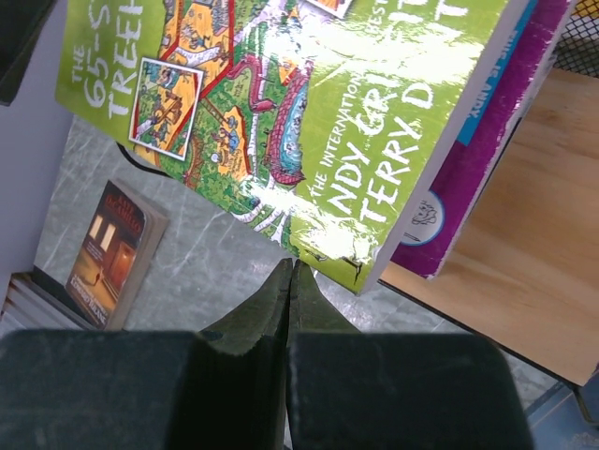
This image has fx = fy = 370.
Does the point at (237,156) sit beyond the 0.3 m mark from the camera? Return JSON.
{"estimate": false}
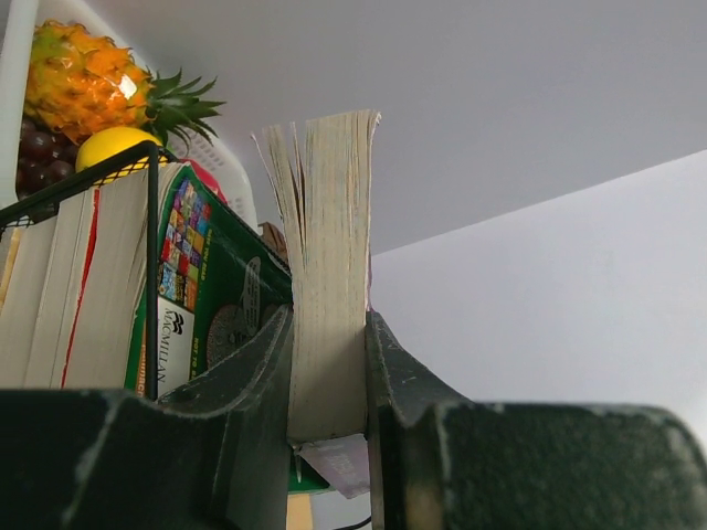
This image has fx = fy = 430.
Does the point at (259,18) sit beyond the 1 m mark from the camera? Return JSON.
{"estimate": false}
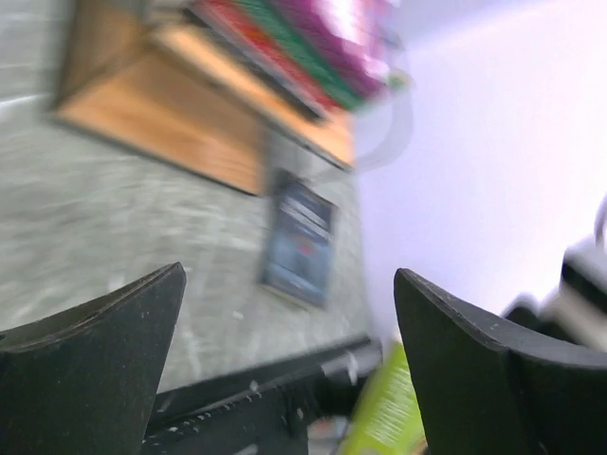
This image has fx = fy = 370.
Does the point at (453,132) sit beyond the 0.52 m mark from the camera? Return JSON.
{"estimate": true}
